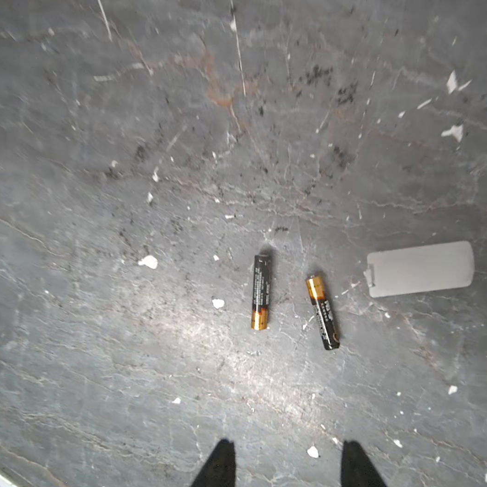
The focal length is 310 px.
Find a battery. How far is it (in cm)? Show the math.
Pixel: (315, 283)
Endpoints: (312, 275), (334, 349)
Apparent span = √((334 - 312)² + (349 - 275)²) = 77 px
Real span ≈ 4.4 cm
Depth = focal length · real span / apparent span = 310 · 4.4 / 77 = 17.7 cm
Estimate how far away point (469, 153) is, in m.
0.175
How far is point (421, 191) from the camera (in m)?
0.180
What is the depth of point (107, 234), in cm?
20.4
